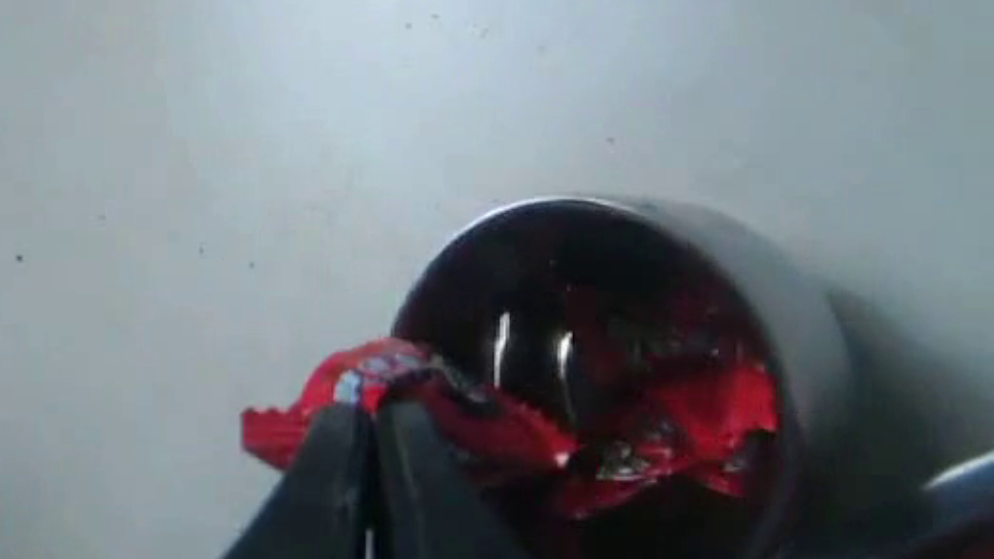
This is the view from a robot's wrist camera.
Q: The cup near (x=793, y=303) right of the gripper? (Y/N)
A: Y
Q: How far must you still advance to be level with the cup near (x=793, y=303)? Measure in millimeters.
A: 38 millimeters
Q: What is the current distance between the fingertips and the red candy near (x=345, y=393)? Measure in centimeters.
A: 1.1 centimeters
